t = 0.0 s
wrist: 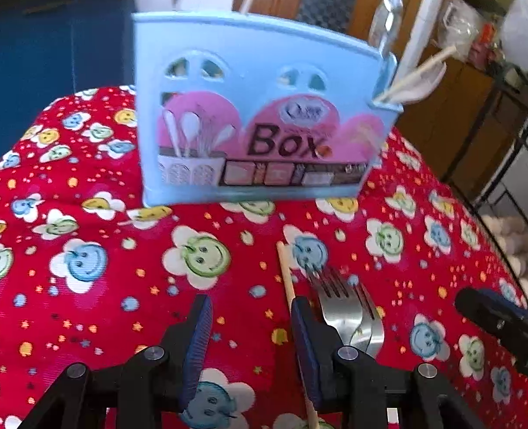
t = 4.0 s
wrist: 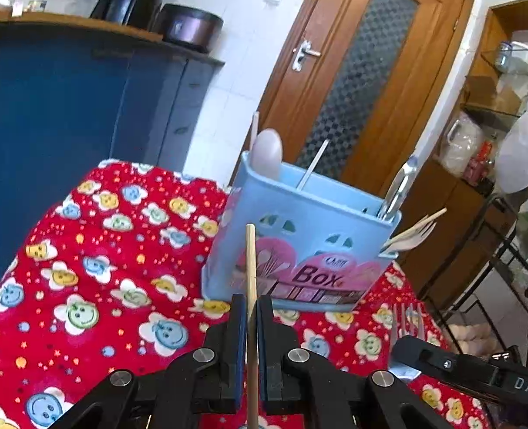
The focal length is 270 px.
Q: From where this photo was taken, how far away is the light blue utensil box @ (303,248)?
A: 230 millimeters
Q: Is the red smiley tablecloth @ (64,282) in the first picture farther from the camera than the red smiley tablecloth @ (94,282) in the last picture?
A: Nope
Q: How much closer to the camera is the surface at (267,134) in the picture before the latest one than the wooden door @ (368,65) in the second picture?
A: 1011 millimeters
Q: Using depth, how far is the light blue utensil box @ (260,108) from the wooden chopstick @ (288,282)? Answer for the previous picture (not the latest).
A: 104 millimeters
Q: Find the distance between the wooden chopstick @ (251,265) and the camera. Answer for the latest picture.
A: 138 millimeters
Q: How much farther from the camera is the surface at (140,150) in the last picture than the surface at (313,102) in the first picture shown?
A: 763 millimeters
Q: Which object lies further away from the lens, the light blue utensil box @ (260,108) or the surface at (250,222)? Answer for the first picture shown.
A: The surface at (250,222)
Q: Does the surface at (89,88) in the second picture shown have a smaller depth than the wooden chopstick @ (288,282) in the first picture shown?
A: Nope
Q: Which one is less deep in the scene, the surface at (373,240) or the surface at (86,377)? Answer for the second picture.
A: The surface at (86,377)
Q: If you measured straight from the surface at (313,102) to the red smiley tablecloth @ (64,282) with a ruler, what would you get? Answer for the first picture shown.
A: 184 millimeters
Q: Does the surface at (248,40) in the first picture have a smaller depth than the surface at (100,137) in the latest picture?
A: Yep
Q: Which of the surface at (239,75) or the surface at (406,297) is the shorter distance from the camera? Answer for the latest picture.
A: The surface at (406,297)
